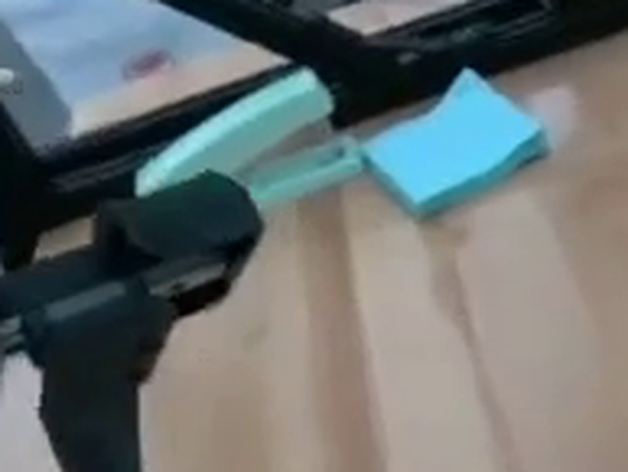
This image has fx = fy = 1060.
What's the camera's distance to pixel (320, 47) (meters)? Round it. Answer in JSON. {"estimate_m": 0.61}
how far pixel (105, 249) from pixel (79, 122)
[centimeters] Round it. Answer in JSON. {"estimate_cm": 49}
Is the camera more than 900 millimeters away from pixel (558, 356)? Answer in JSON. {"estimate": false}
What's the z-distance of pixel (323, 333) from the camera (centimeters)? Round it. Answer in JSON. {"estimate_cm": 48}
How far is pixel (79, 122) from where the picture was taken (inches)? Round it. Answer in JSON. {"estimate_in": 29}
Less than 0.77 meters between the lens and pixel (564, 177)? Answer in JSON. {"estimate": true}
